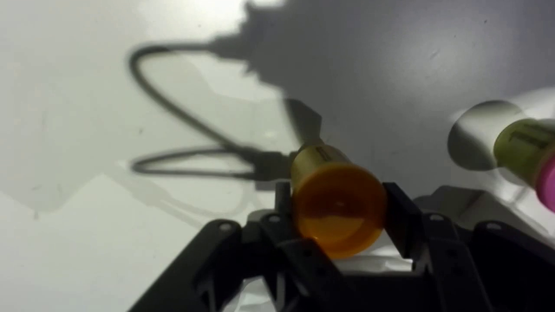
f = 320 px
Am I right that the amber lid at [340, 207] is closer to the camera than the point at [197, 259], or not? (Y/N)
N.
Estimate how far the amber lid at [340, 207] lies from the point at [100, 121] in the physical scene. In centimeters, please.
~17 centimeters.
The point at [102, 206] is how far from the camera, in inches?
~10 inches.
